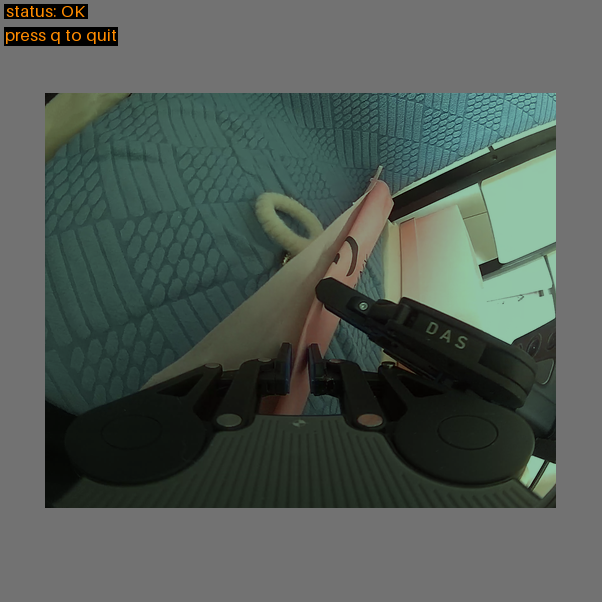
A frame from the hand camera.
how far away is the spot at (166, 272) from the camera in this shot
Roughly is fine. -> Maybe 5 inches.
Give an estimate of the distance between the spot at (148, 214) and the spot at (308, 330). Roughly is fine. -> ~5 inches
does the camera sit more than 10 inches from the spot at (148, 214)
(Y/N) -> N.
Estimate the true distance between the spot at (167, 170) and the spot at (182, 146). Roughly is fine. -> Looks like 1 inch.
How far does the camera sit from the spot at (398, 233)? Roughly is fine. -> The camera is 15 inches from the spot at (398, 233).
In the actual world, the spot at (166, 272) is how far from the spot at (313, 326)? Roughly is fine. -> ~4 inches
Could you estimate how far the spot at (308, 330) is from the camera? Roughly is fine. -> I'd estimate 6 inches.
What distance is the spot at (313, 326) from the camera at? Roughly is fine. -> The depth is 6 inches.
